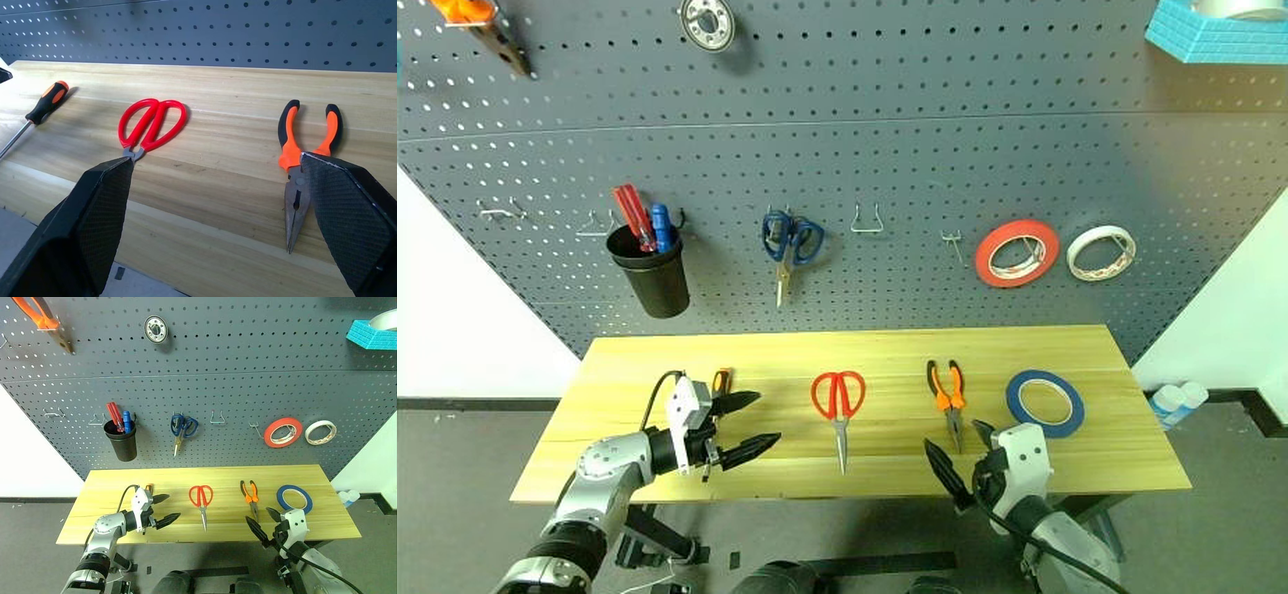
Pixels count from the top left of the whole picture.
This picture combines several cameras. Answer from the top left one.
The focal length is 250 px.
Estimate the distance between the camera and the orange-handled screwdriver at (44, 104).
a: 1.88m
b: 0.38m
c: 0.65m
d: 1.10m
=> b: 0.38m
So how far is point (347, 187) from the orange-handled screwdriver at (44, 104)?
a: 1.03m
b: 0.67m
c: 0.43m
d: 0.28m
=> c: 0.43m
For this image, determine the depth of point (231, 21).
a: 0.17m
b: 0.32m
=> b: 0.32m
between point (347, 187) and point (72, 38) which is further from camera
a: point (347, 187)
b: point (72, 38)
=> b: point (72, 38)
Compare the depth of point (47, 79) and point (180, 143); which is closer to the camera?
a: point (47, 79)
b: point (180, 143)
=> b: point (180, 143)
